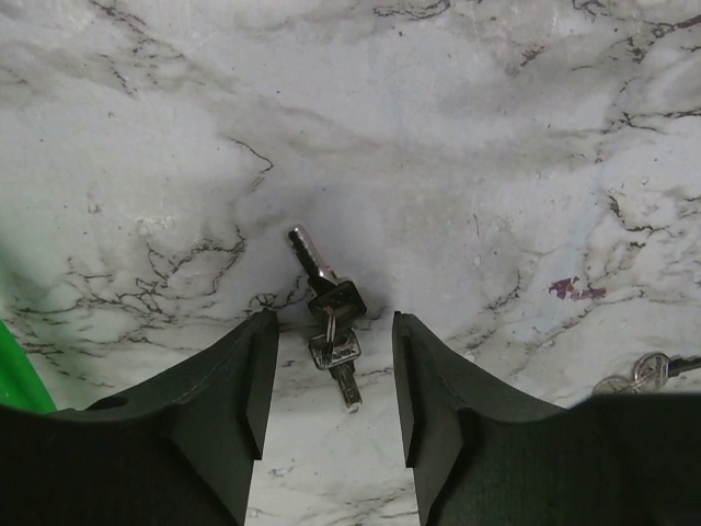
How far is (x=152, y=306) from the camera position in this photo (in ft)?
0.476

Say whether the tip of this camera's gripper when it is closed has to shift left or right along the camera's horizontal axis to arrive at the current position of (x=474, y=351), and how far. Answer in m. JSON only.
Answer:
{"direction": "right", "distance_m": 0.056}

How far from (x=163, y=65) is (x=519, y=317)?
149 millimetres

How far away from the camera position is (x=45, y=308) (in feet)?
0.459

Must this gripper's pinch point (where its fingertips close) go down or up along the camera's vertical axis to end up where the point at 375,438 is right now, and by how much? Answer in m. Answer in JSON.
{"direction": "down", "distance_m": 0.056}

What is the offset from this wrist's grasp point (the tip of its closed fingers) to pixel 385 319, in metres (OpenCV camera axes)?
(0.018, 0.000, 0.012)

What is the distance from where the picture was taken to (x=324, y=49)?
0.118 meters

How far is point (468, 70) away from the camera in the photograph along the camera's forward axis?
0.125 m

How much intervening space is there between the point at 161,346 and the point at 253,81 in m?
0.096

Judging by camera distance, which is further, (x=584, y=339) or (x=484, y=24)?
(x=584, y=339)

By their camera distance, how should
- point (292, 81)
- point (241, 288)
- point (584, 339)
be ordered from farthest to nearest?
point (584, 339) > point (241, 288) > point (292, 81)

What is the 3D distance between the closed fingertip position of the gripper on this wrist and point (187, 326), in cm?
5.2

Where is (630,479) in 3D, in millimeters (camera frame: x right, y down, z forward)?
(20, 15, 30)

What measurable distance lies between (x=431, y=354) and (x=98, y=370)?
0.405ft

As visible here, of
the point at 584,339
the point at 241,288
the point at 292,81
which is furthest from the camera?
the point at 584,339

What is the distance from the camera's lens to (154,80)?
4.54 inches

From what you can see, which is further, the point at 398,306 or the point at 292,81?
the point at 398,306

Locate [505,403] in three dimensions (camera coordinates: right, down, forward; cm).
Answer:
(2.5, 2.3, 7.1)

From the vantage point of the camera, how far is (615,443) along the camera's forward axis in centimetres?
3.1

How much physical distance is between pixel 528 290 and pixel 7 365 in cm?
17.5

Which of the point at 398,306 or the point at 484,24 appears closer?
the point at 484,24

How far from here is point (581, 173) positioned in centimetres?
14.5

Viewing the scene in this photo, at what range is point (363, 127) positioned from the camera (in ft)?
0.422

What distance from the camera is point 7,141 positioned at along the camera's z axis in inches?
4.60

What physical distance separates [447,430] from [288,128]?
95mm

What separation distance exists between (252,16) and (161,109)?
3.5cm

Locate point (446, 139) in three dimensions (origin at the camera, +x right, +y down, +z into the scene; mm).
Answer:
(29, -40, 134)
